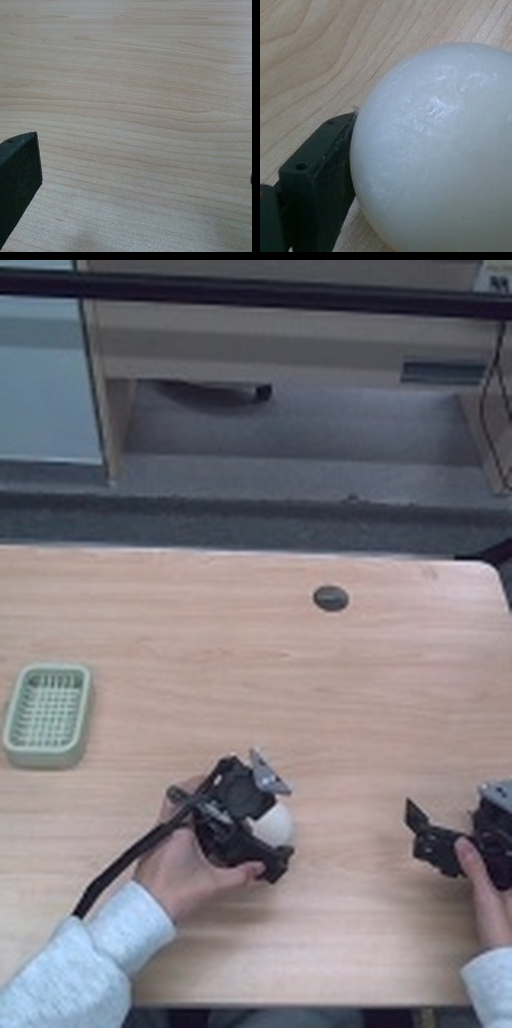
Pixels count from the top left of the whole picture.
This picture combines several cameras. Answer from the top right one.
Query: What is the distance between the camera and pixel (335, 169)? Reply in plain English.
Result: From where the picture was taken, pixel (335, 169) is about 0.079 m away.
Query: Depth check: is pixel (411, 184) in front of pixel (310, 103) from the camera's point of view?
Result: yes
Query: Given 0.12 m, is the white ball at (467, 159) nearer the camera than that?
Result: yes
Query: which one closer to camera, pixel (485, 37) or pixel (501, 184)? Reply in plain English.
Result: Between pixel (501, 184) and pixel (485, 37), the nearer to the camera turns out to be pixel (501, 184).
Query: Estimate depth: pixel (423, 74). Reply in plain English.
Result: The distance from the camera to pixel (423, 74) is 0.074 m.
